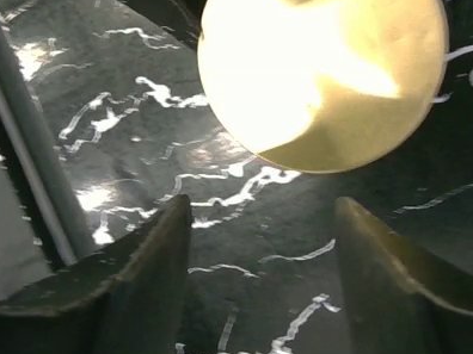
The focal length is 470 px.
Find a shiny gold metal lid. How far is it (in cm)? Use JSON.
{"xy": [325, 38], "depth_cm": 14.9}
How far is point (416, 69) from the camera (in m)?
0.14
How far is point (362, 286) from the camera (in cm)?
9.8
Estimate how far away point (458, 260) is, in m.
0.22
